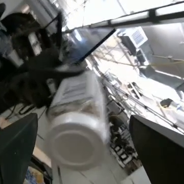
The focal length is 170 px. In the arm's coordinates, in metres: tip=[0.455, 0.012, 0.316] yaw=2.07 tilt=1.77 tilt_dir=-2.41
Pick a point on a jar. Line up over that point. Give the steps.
Jar: pixel (76, 117)
Where the gripper would land: (80, 125)
Gap right in the image ≈ -0.004 m
Gap up in the image ≈ 0.005 m
Image right, in the arm's axes = (cos(yaw), sin(yaw)) = (cos(2.07), sin(2.07)) = (-0.479, 0.878)
Image up, in the arm's axes = (-sin(yaw), cos(yaw)) = (-0.878, -0.479)
Move = gap right × image right + gap up × image up = -0.004 × (-0.479, 0.878) + 0.005 × (-0.878, -0.479) = (-0.002, -0.006) m
Target = tip + move = (0.455, 0.012) + (-0.002, -0.006) = (0.453, 0.006) m
Distance to move = √((-0.002)² + (-0.006)²) = 0.006 m
Already lined up (within 0.02 m)? 0.006 < 0.02, so yes
